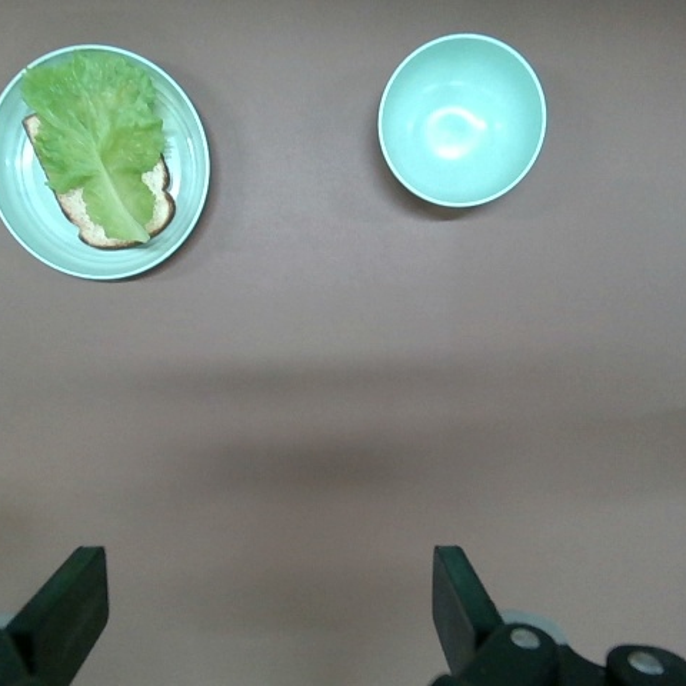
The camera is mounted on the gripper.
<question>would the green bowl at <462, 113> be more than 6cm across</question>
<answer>Yes.</answer>
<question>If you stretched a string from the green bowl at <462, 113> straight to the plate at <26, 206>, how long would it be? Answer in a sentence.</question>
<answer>Measured point to point, the green bowl at <462, 113> and the plate at <26, 206> are 39.9cm apart.</answer>
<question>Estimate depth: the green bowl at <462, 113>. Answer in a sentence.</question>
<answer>The picture puts the green bowl at <462, 113> at a depth of 48.0cm.</answer>
